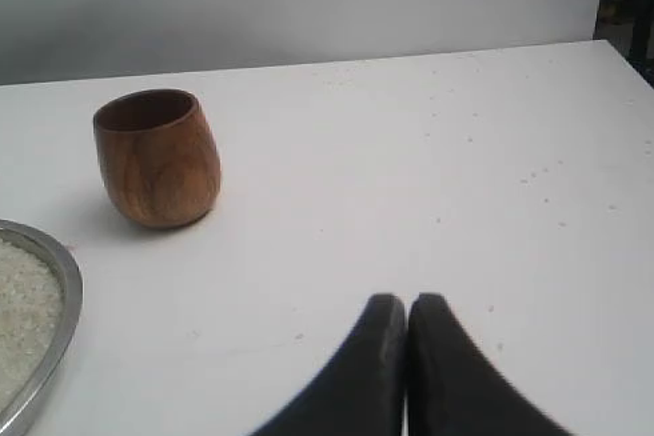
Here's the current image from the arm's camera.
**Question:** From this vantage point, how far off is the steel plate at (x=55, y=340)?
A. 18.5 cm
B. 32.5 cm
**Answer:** B

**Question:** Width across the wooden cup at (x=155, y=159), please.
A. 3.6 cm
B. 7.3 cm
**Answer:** B

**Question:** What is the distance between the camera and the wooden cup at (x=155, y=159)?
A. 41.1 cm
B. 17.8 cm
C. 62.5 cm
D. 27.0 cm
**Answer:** A

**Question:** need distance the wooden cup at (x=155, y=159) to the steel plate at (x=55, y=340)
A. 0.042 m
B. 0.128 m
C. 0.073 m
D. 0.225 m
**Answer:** B

